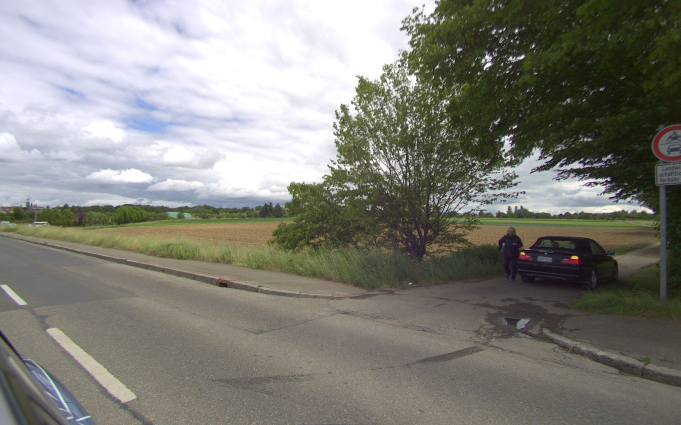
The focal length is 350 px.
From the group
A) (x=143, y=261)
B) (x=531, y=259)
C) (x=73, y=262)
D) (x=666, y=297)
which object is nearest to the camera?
(x=666, y=297)

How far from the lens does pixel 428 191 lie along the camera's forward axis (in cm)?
1524

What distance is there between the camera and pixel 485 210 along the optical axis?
14884 millimetres

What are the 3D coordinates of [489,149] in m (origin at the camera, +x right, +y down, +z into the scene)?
(4.79, -1.86, 11.00)

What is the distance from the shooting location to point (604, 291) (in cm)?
864

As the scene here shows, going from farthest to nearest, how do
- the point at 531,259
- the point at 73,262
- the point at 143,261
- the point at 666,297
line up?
the point at 73,262
the point at 143,261
the point at 531,259
the point at 666,297

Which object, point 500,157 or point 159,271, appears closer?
point 159,271

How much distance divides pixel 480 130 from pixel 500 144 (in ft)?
3.16

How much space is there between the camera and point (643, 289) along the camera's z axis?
898cm

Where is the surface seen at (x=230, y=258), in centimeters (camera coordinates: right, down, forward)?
(-362, 158, 1227)

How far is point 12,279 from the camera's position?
9099mm

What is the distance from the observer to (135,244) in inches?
690

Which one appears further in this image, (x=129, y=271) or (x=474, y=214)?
(x=474, y=214)

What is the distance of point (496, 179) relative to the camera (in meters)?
15.0

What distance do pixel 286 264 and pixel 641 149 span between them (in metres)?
8.73

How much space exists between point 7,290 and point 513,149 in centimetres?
1405

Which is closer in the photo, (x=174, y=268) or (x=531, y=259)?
(x=531, y=259)

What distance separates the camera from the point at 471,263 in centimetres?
1254

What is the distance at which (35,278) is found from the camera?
958 centimetres

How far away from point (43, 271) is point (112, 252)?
646 cm

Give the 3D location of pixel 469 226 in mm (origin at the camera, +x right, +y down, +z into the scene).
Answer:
(5732, 621, 15064)

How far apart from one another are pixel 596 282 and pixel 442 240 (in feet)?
23.3

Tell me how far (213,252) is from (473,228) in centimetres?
1071
